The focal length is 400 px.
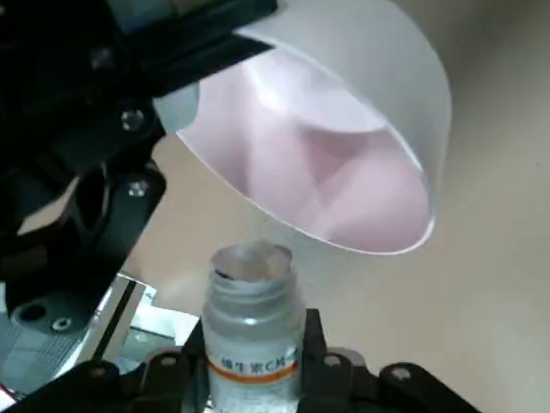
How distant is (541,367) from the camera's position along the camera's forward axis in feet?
2.035

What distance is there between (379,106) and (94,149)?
7.0 cm

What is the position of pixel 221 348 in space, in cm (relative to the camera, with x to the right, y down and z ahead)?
(-1.6, 4.1, 11.4)

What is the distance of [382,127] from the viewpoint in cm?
18.0

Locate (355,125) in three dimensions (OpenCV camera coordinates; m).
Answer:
(0.039, -0.039, 0.190)

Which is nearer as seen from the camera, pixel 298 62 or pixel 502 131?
pixel 298 62

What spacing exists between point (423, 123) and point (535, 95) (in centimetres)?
32.6

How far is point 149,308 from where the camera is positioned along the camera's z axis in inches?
23.57

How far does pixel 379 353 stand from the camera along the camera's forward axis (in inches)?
24.73

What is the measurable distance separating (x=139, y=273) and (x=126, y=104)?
49.9 cm

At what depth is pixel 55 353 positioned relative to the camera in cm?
59.5

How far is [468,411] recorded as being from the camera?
3.45 inches

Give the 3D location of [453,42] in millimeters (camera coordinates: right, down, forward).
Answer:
(155, -142, 334)

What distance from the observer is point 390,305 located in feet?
1.818

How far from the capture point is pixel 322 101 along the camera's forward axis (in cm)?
19.1

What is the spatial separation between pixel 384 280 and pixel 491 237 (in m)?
0.141

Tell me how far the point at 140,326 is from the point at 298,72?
557 mm

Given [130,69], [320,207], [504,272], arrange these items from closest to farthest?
[130,69], [320,207], [504,272]

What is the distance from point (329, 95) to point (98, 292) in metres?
0.130

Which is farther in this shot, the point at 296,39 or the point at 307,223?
the point at 307,223

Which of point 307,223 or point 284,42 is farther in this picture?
point 307,223

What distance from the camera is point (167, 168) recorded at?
440mm

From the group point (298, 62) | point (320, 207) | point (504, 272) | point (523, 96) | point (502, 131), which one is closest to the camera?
point (298, 62)
